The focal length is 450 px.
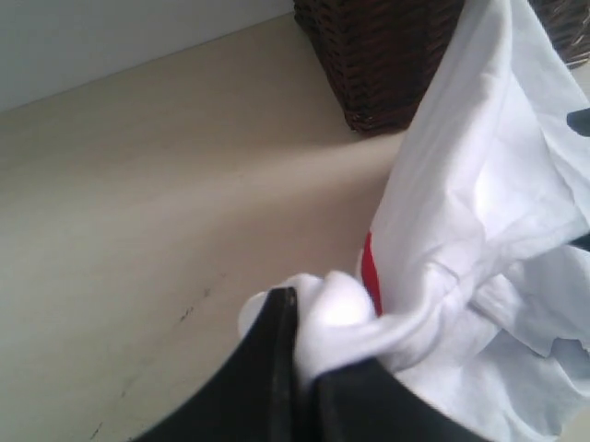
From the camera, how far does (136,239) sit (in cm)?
46.3

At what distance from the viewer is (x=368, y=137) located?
0.484m

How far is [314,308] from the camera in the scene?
0.101 meters

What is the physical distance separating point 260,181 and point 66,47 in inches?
11.82

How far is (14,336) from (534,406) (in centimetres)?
43.9

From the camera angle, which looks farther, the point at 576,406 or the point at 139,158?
the point at 139,158

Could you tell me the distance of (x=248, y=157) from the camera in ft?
1.628

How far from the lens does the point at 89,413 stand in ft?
1.247

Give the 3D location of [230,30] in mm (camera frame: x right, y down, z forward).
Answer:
(-84, -225, 604)

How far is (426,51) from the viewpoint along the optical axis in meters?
0.394

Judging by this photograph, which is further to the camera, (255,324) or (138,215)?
(138,215)

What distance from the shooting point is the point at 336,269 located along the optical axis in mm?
411

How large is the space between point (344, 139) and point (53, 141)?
0.354 m

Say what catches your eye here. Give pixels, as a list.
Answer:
- shirt [479, 184]

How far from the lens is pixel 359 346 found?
86 mm

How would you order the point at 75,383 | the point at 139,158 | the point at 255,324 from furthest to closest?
the point at 139,158, the point at 75,383, the point at 255,324

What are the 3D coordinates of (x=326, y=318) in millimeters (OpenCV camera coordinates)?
(7, 25, 97)

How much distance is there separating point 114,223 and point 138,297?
0.308 feet
